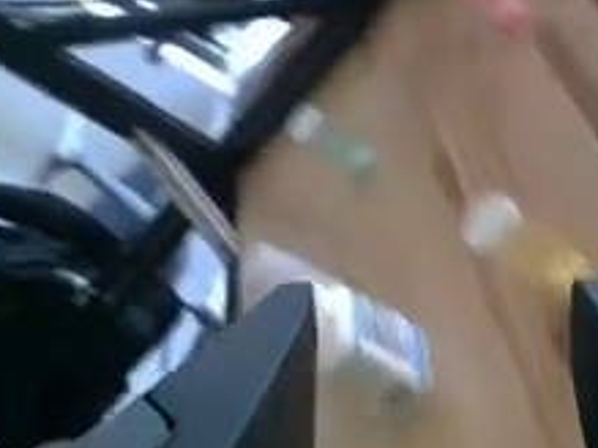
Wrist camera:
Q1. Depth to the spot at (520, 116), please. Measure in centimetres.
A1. ~52.3 centimeters

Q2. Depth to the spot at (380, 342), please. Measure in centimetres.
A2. ~46.4 centimeters

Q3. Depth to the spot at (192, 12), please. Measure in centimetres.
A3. ~77.1 centimeters

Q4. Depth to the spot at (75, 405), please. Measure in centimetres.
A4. ~192.4 centimeters

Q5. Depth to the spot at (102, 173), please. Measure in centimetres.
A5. ~193.3 centimeters

